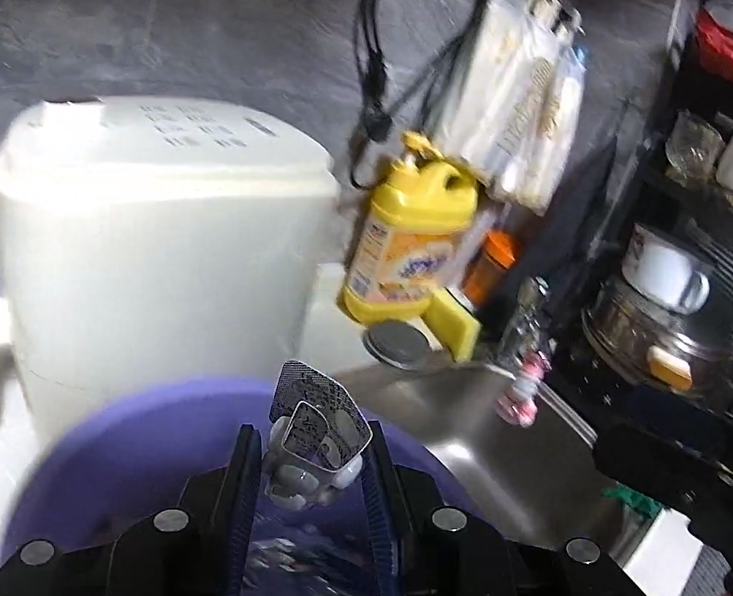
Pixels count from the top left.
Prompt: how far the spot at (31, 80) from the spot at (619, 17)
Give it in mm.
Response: About 748 mm.

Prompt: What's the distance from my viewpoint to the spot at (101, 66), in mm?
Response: About 293 mm.

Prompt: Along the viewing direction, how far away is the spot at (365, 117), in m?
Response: About 0.464 m.

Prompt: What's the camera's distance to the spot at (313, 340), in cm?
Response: About 52.4 cm.

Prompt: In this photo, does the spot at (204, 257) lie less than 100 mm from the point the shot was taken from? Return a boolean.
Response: False

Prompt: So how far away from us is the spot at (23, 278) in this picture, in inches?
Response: About 6.7 in.

